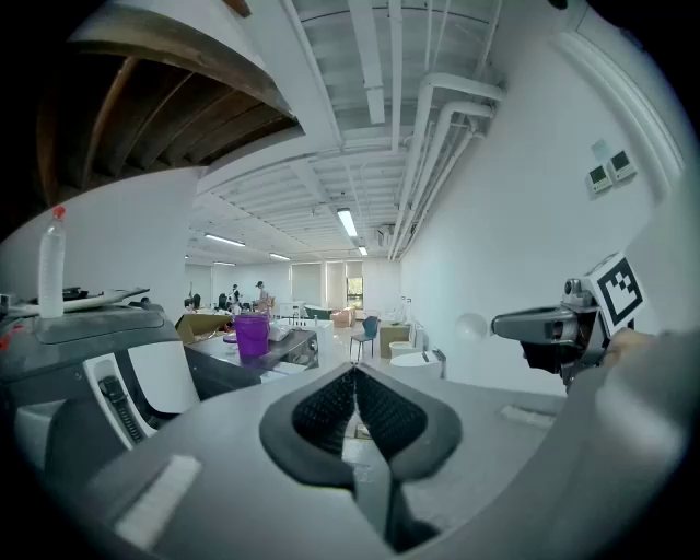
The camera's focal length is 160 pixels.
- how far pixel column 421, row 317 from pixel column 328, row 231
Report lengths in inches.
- 112.6 in
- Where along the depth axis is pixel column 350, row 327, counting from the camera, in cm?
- 501.9 cm
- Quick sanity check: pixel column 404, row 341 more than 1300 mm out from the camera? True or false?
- true
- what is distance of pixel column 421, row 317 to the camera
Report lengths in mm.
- 3024 mm
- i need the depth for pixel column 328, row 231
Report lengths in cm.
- 390.9 cm
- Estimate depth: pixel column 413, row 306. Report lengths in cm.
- 370.9 cm
